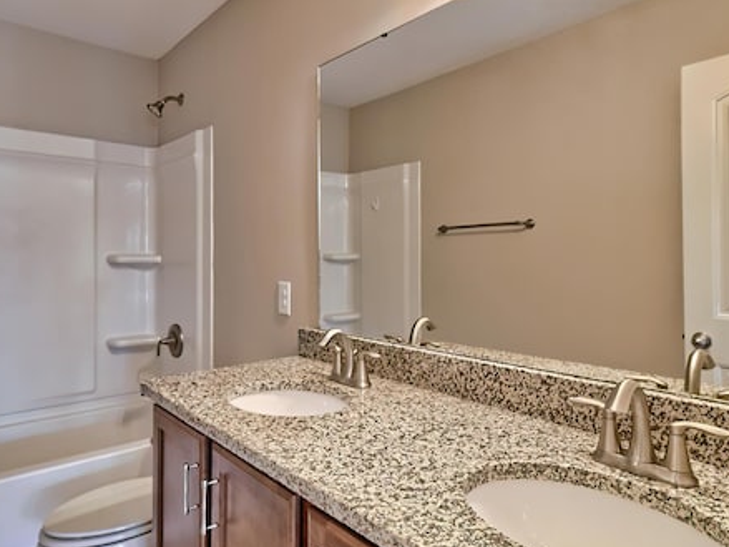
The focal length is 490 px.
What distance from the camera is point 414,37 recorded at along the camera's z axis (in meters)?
1.36

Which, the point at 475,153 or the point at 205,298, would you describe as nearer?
the point at 475,153

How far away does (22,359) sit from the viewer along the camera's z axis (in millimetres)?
2363

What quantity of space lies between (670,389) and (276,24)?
176cm

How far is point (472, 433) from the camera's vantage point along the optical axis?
0.98m

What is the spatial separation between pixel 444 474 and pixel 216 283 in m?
1.67

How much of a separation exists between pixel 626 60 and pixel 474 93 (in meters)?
0.37

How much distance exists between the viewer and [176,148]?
8.17 feet

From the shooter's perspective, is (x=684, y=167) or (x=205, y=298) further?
(x=205, y=298)

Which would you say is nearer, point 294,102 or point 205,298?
point 294,102

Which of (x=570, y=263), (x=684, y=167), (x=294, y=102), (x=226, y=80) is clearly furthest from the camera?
(x=226, y=80)

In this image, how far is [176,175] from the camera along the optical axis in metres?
2.50

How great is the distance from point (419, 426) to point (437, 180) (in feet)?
2.18

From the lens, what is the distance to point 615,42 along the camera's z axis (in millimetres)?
999

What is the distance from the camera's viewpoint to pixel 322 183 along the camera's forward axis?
1681 mm

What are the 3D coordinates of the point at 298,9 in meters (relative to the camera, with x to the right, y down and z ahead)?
(-0.25, -0.98, 1.75)

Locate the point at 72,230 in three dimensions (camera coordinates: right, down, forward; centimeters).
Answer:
(-152, -23, 249)

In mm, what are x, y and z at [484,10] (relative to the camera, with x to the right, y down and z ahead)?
(299, -661, 1202)

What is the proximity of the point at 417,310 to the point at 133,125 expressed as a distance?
220 centimetres

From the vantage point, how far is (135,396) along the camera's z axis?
2.72 meters

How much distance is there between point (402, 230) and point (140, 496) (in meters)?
1.36

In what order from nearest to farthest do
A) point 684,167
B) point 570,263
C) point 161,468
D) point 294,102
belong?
point 684,167 → point 570,263 → point 161,468 → point 294,102

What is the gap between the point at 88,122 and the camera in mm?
2573
